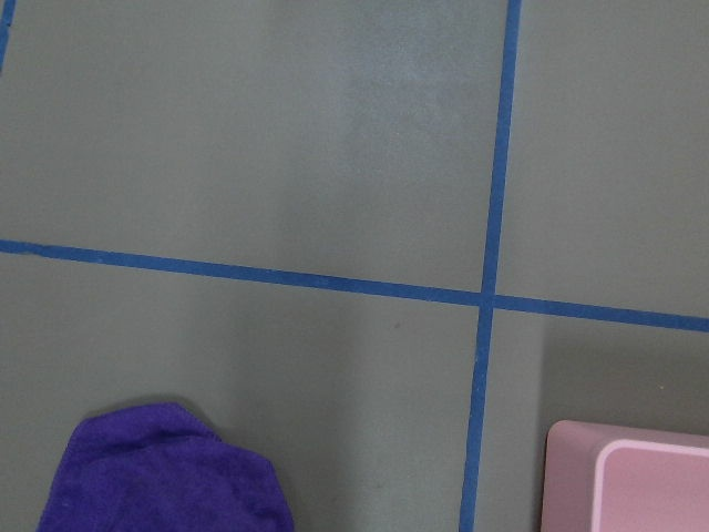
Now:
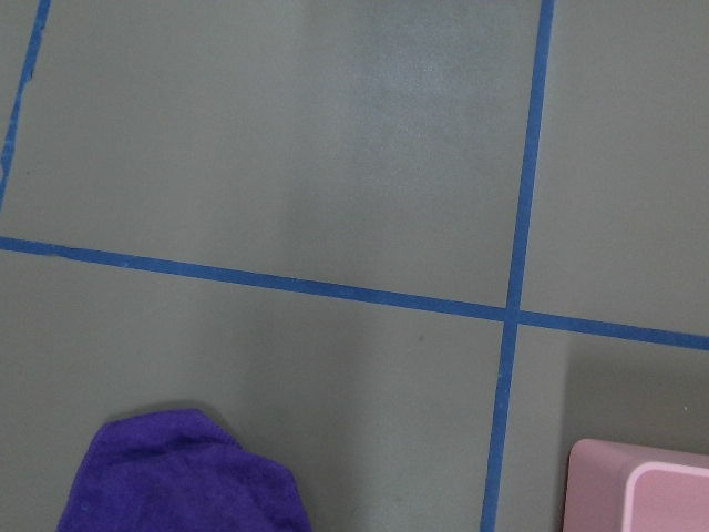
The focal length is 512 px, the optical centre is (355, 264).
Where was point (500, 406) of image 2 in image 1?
[477, 390]
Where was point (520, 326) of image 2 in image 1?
[495, 310]
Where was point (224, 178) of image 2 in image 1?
[196, 171]
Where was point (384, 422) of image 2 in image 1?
[363, 410]
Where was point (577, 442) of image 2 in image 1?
[554, 424]
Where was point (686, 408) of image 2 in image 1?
[661, 387]
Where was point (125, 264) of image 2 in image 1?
[100, 260]
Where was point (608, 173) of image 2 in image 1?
[580, 155]
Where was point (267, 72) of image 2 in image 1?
[237, 63]
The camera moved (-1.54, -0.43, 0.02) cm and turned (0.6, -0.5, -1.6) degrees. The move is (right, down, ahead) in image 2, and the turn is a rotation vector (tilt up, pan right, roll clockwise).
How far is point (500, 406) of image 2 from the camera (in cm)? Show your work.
In image 1: (477, 390)
Lens distortion: small
Without the rotation = (477, 390) rotated by (-0.6, 0.5, 1.6) degrees = (478, 399)
Parallax in x = 478 - 500 = -22 px
Pixels from centre = 478 - 355 = 123 px
Depth = (focal length * move right - pixels from centre * move ahead) / parallax = (512 * (-1.54) - 123 * 0.02) / (-22) = (-788.48 - 2.46) / (-22) = -790.94 / (-22) = 36.0 cm
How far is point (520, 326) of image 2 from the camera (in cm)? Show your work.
In image 1: (495, 310)
Lens distortion: small
Without the rotation = (495, 310) rotated by (-0.6, 0.5, 1.6) degrees = (499, 319)
Parallax in x = 499 - 520 = -21 px
Pixels from centre = 499 - 355 = 144 px
Depth = (focal length * move right - pixels from centre * move ahead) / parallax = (512 * (-1.54) - 144 * 0.02) / (-21) = (-788.48 - 2.88) / (-21) = -791.36 / (-21) = 37.7 cm
